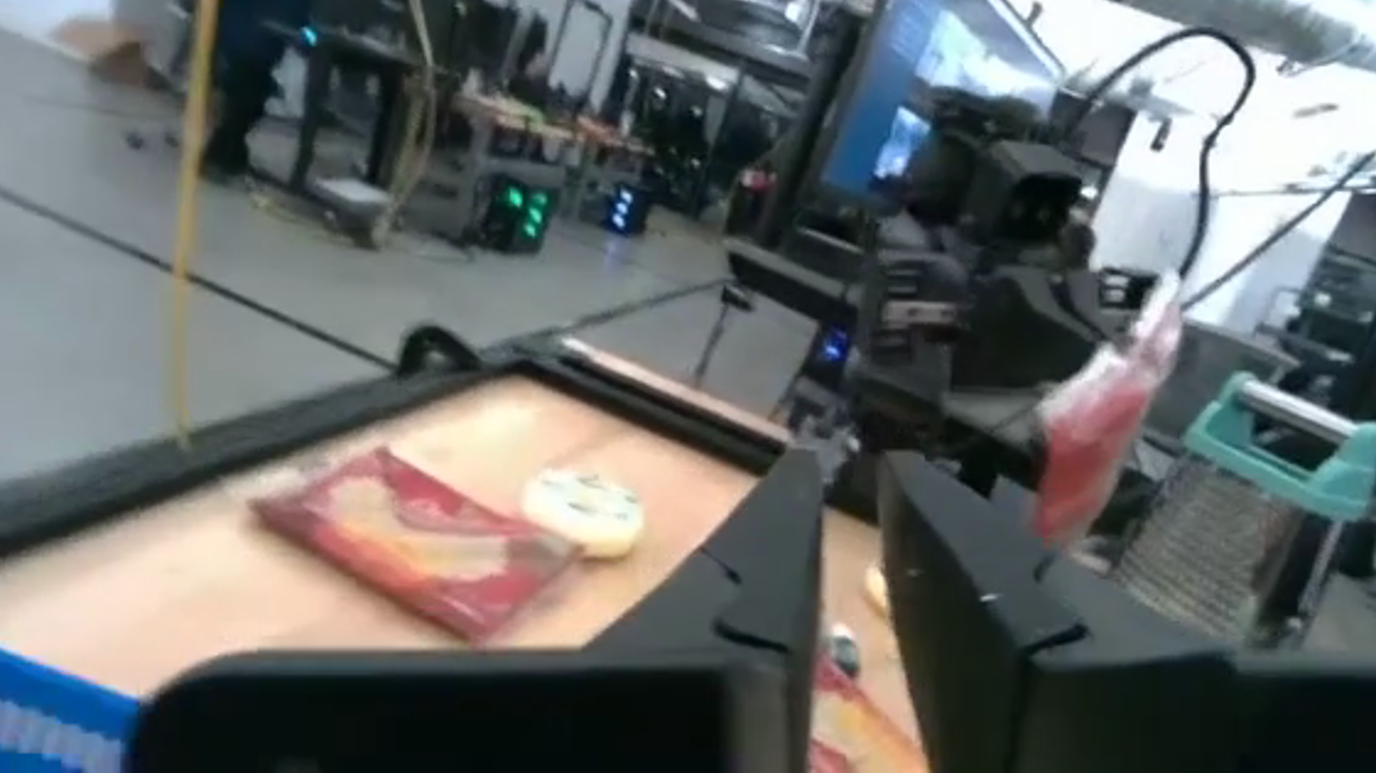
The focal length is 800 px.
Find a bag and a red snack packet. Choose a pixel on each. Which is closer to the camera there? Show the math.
Bag: at (1097, 403), depth: about 30.8 cm
Red snack packet: at (459, 560), depth: about 44.7 cm
Depths: 30.8 < 44.7
Closer: bag
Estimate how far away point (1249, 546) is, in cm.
56.9
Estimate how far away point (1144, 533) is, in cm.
63.4
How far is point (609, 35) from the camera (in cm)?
515.7
